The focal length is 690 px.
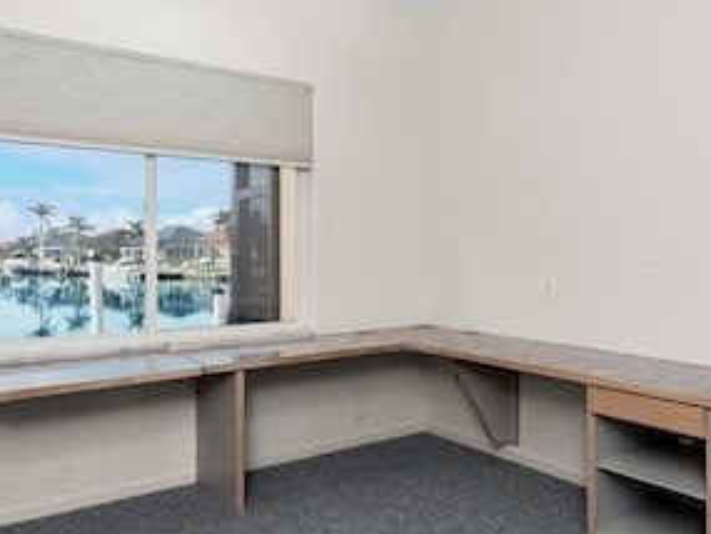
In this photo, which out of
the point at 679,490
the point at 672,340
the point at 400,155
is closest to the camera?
the point at 679,490

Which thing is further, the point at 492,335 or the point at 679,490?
the point at 492,335

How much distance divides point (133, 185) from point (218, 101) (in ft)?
2.12

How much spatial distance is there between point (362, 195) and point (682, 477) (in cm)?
254

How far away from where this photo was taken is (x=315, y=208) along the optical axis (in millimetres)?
4237

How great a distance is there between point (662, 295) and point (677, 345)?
0.25m

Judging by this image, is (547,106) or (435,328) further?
(435,328)

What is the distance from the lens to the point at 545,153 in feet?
12.4

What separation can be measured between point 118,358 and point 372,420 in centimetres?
168

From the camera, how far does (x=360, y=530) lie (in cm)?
313

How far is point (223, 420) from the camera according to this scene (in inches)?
138

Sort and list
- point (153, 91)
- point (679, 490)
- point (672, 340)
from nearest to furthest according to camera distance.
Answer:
point (679, 490) → point (672, 340) → point (153, 91)

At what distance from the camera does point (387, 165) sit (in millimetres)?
4495

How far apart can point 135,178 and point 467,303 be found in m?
2.10

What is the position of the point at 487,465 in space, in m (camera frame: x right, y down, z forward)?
(0.79, 1.15, 3.96)

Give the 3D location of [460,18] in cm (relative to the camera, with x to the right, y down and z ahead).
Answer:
(70, -162, 438)

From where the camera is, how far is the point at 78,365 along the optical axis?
11.1 feet

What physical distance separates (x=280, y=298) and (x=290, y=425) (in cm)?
77

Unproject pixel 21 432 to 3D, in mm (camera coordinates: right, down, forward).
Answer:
(-1523, 765, 3430)

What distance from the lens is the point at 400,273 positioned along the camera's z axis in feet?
14.9

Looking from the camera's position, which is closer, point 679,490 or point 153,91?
point 679,490

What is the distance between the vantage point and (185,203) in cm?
396

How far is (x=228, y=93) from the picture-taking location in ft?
12.9
